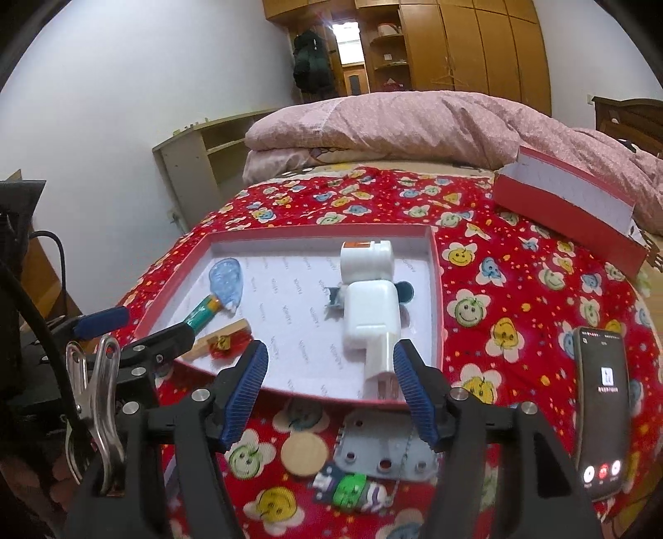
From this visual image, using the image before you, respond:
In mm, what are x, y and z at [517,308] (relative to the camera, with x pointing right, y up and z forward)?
(165, -27, 183)

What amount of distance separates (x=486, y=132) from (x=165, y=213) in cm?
162.2

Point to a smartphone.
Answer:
[603,411]

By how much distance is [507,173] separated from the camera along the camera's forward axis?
0.330m

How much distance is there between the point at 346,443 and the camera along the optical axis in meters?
0.140

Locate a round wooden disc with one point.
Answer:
(303, 454)

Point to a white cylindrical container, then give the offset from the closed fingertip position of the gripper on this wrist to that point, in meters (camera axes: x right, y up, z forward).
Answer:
(367,261), offset (0.028, 0.050, 0.084)

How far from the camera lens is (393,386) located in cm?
15.3

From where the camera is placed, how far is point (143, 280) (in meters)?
0.335

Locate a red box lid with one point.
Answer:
(572, 207)

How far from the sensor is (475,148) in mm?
541

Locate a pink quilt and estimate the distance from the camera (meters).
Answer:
(394, 125), 0.612 meters

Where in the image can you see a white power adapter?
(373,324)

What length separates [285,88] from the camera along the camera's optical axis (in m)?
2.293

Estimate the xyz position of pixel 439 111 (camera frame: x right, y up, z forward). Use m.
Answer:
(0.306, 0.476, 0.566)

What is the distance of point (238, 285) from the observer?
0.261 meters

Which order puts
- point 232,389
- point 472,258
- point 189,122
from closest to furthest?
point 232,389 < point 472,258 < point 189,122

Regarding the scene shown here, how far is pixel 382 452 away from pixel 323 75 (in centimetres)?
311.0

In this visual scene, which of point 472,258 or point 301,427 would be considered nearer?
point 301,427

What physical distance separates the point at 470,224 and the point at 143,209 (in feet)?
5.053

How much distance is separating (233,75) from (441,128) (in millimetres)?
2011

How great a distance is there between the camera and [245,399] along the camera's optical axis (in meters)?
0.084
